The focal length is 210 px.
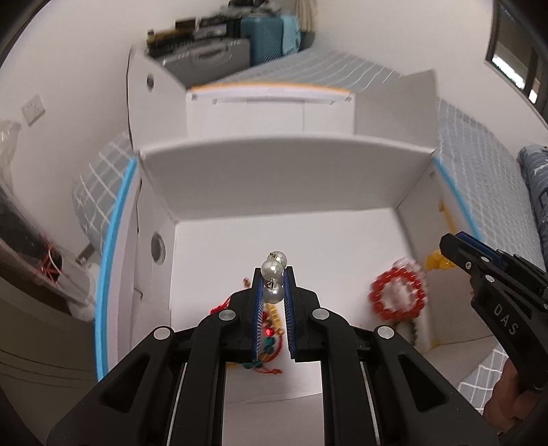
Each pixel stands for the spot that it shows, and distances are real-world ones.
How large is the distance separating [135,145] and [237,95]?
0.26 metres

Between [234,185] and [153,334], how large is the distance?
0.17 m

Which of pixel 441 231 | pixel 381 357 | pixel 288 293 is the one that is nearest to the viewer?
pixel 381 357

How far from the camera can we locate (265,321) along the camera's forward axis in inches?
7.77

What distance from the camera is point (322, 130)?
383 millimetres

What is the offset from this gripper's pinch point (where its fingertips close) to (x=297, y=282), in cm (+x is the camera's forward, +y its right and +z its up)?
(9.8, 2.8, -2.9)

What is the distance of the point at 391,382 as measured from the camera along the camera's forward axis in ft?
0.14

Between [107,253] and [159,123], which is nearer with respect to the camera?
[107,253]

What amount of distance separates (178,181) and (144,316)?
0.440 ft

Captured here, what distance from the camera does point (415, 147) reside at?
7.55 inches

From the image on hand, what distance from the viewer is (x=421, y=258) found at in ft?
0.77

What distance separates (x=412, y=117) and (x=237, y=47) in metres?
0.77

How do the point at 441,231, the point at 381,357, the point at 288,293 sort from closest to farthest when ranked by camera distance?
the point at 381,357 < the point at 288,293 < the point at 441,231

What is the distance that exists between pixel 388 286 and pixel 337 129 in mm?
316

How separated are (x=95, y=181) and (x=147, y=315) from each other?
32.2cm

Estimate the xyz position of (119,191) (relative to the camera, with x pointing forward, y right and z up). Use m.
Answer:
(0.132, -0.121, 0.026)

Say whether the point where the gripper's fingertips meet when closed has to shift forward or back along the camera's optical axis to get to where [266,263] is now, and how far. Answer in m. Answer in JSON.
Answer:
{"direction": "back", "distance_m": 0.024}

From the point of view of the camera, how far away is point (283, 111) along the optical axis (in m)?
0.36

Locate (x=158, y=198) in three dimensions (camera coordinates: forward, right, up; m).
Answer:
(0.205, -0.125, 0.030)

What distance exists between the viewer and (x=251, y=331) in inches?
2.91

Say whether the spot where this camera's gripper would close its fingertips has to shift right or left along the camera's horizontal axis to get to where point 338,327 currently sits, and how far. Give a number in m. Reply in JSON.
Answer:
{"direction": "right", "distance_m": 0.025}

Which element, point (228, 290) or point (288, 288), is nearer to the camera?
point (288, 288)

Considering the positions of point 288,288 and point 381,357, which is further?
point 288,288

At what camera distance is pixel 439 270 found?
0.20 meters

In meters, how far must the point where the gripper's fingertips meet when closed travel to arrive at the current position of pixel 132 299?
0.11

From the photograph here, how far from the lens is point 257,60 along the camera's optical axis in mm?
738

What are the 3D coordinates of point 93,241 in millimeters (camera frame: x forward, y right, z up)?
(274, -320, -29)
